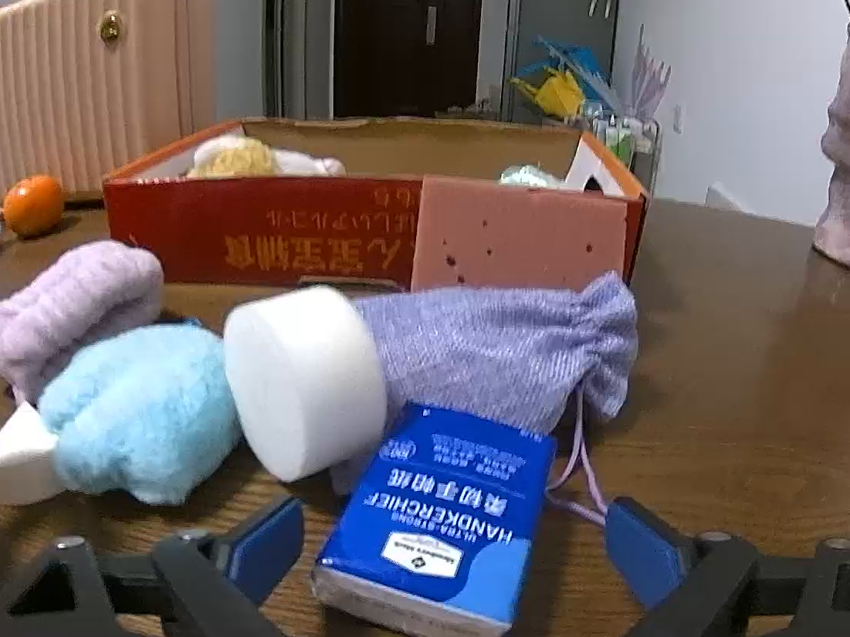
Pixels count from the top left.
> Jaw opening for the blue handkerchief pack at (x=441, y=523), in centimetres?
Probably around 5.2 centimetres.
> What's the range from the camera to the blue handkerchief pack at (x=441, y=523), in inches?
I'd say 5.9 inches.
